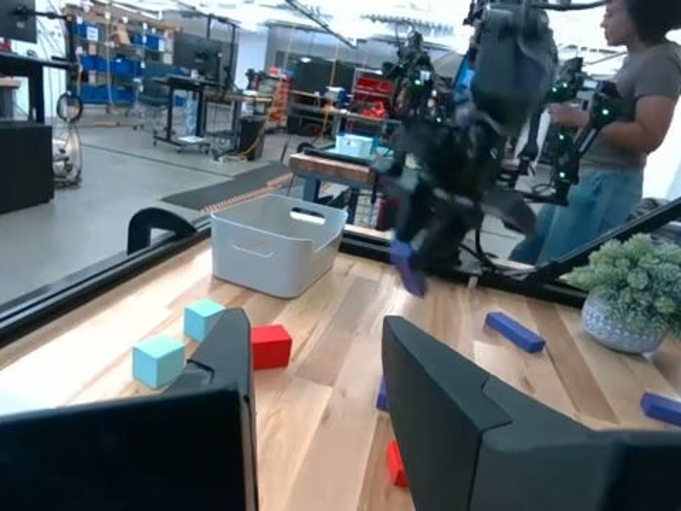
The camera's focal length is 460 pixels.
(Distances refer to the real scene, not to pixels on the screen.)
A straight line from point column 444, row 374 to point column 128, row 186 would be 4.3 meters long.
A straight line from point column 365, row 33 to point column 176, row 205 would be 2.2 meters long.
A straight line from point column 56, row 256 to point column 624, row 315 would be 2.7 meters long.
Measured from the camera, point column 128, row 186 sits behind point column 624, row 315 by 3.3 meters.
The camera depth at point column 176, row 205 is 3.6 meters.
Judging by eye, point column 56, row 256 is 2.5 meters from the camera.
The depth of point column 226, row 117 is 4.8 meters.
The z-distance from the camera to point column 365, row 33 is 4.1 meters.
